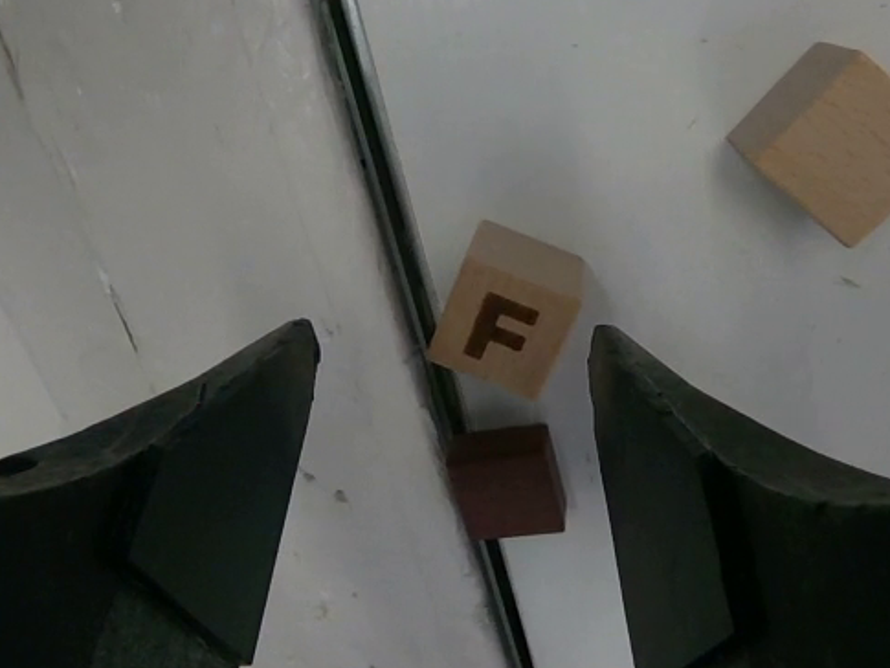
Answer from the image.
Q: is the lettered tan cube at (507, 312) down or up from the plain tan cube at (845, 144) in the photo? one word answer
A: down
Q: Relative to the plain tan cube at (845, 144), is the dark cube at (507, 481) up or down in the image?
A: down
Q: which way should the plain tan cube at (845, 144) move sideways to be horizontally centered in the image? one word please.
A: left
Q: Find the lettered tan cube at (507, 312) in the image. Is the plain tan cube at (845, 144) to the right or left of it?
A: right
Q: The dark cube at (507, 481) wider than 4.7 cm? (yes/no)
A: no
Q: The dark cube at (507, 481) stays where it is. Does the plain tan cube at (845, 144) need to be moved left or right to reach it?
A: left
